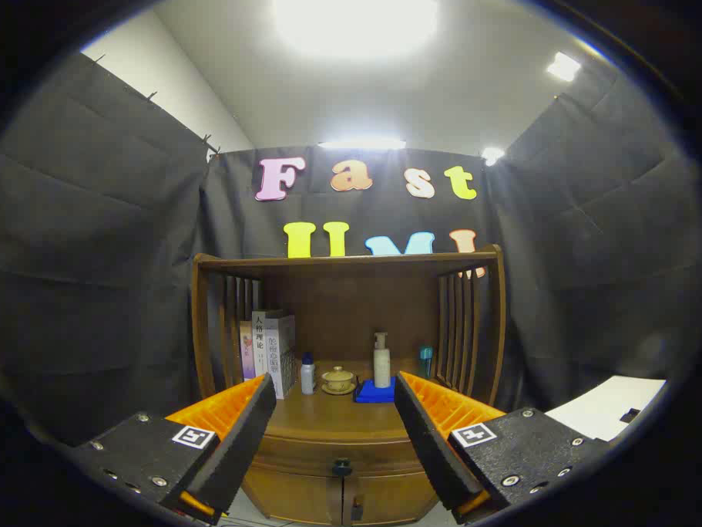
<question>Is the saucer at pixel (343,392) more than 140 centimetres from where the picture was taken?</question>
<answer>no</answer>
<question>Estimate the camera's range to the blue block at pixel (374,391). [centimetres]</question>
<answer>58.8 centimetres</answer>
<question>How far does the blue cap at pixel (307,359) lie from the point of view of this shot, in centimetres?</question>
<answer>61.3 centimetres</answer>
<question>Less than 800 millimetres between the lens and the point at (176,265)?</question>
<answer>no</answer>
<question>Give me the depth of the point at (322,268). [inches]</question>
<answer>19.7 inches</answer>
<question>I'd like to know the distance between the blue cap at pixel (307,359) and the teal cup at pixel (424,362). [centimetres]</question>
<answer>32.9 centimetres</answer>
